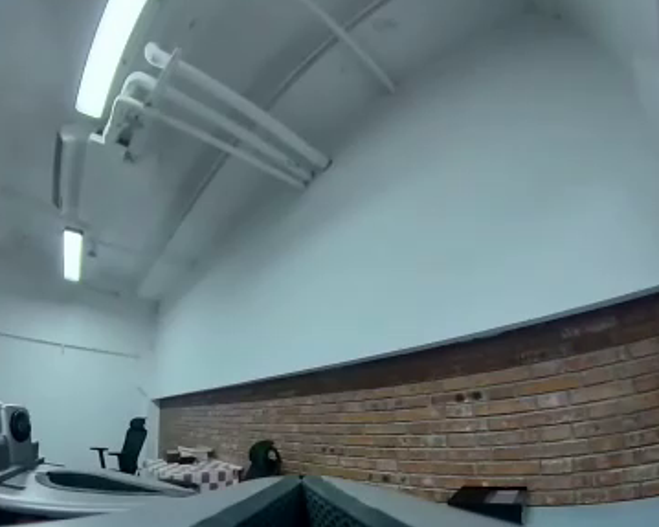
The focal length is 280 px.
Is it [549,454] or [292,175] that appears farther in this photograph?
[292,175]

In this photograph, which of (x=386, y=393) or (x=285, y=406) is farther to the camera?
(x=285, y=406)

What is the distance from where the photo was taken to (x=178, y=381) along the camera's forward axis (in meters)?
2.74

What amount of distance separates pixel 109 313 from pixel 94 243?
5.097 ft

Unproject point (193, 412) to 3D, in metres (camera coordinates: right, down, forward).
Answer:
(-1.540, 1.612, 2.561)

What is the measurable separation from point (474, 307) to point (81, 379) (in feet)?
15.39

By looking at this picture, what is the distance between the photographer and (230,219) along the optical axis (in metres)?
2.86

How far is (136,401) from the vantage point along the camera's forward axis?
3.29 metres

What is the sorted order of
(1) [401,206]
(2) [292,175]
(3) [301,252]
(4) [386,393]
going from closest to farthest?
(4) [386,393] < (1) [401,206] < (3) [301,252] < (2) [292,175]

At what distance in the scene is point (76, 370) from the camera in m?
2.83

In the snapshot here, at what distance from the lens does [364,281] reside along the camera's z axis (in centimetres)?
140.4

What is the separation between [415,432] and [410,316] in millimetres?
520

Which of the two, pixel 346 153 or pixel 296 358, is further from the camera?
pixel 346 153

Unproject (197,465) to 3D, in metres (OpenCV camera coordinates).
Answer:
(-1.048, 1.543, 1.630)

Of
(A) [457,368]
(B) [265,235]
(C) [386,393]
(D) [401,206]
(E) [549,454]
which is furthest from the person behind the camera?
(B) [265,235]

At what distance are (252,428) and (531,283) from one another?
6.500 feet

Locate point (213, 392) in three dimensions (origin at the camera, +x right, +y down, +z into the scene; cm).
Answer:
(-114.6, 122.6, 235.9)

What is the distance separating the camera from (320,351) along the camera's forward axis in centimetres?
142.9

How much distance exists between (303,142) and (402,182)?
0.75 meters

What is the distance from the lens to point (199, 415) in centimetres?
244.6

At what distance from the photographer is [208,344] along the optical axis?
95.30 inches

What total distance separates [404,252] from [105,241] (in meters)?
3.46

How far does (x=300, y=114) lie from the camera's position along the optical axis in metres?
2.03
